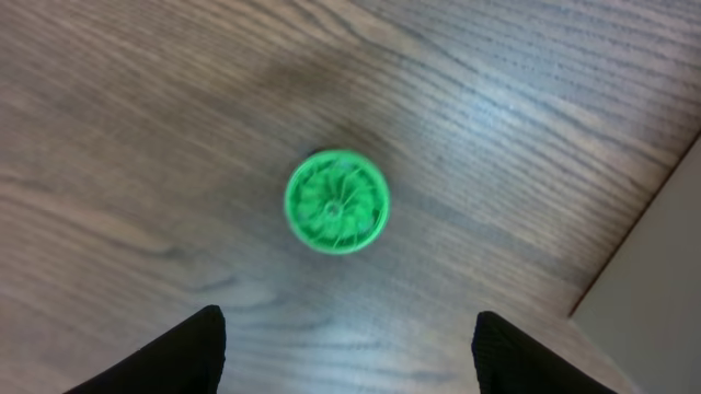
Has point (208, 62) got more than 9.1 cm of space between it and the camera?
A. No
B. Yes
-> B
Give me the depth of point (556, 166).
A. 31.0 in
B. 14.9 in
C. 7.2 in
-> C
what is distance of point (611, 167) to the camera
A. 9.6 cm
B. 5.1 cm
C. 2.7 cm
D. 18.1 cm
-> D
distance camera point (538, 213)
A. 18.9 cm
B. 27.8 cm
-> A
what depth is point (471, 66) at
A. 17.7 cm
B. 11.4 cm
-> A
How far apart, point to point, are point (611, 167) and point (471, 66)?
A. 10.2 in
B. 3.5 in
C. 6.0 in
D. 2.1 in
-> B
